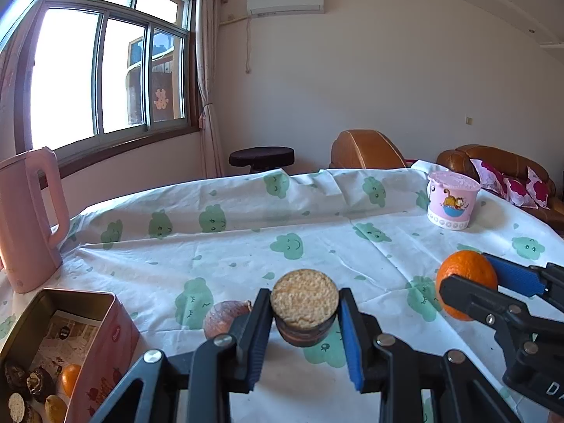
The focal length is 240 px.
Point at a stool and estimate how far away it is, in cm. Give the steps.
Position in the image: (260, 157)
Endpoints: (230, 165), (294, 153)
Size in the image = √((294 - 230)² + (165 - 153)²) = 65 px
True size ≈ 56.9 cm
Depth = focal length · true size / size in the image = 240 · 56.9 / 65 = 210.1 cm
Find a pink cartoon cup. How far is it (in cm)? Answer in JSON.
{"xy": [452, 198], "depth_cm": 33.9}
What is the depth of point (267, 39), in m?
1.829
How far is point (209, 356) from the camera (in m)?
0.068
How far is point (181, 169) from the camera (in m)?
1.821
